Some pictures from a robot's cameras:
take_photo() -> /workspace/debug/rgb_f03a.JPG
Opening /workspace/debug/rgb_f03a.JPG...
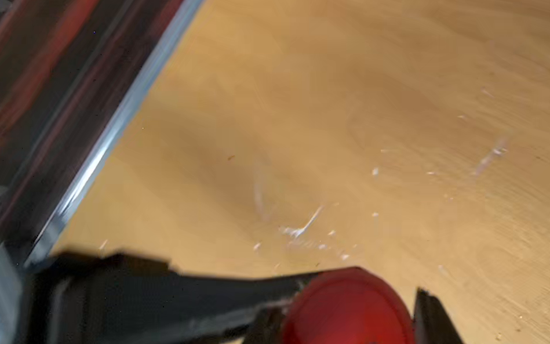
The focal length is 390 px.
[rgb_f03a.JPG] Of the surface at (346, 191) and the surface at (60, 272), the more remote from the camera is the surface at (346, 191).
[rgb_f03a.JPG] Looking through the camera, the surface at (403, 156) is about 35.9 cm away.
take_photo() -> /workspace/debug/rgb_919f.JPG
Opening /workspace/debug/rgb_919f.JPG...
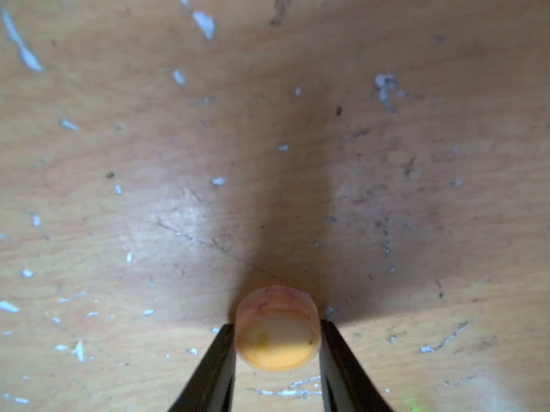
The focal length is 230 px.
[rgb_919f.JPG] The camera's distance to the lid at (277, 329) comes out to 8.3 cm.
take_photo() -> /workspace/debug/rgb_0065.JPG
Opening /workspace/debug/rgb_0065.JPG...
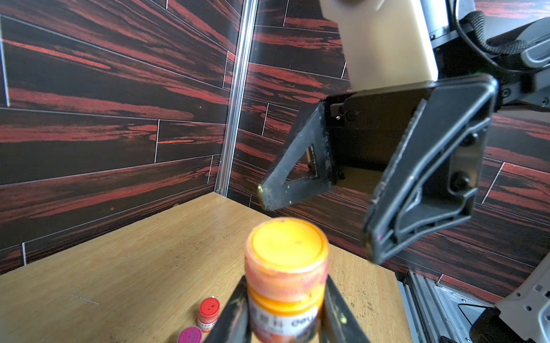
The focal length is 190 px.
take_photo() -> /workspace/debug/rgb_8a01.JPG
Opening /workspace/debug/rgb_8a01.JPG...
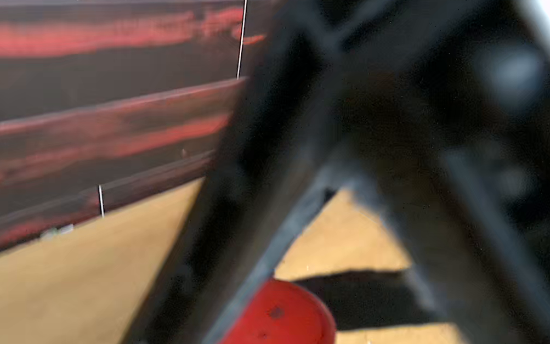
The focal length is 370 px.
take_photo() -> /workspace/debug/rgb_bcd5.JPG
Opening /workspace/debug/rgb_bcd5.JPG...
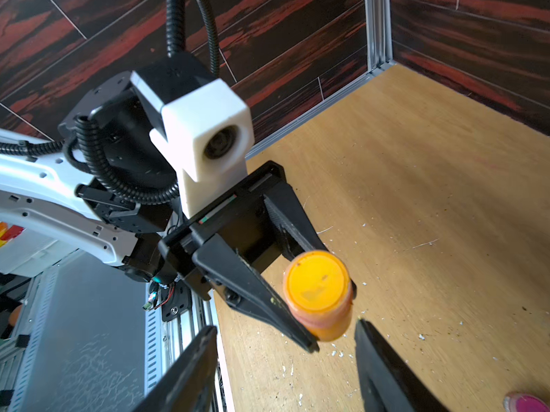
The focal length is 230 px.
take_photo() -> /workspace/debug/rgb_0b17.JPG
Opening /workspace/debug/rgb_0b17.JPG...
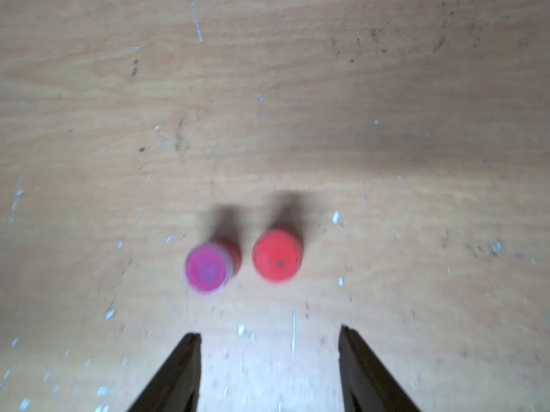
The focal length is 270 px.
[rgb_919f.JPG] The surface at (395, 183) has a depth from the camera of 7.1 cm.
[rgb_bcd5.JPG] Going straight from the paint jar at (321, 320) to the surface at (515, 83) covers 58.1 cm.
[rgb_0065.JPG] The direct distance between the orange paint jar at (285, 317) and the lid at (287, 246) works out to 2.1 cm.
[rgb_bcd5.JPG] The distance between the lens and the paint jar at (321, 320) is 11.0 cm.
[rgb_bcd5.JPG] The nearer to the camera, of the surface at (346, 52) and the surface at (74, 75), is the surface at (74, 75).
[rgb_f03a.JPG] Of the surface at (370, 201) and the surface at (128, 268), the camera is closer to the surface at (128, 268).
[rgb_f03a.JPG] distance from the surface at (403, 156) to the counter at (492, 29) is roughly 14.2 cm
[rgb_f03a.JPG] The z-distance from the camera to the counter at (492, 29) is 32.9 cm.
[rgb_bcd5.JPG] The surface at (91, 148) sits 14.0 cm from the camera.
